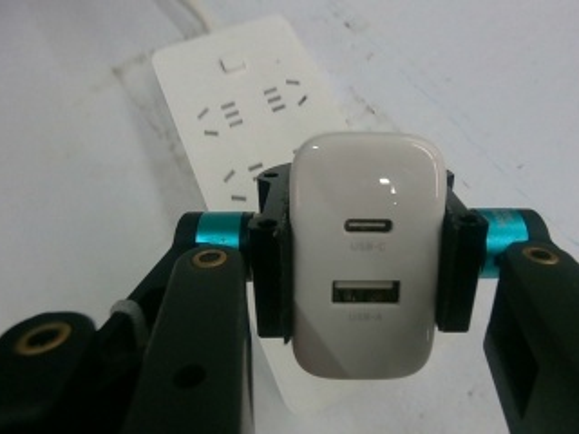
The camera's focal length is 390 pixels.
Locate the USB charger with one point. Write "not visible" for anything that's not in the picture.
<366, 254>

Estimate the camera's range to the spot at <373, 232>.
The spot at <373, 232> sits about 9.0 centimeters away.

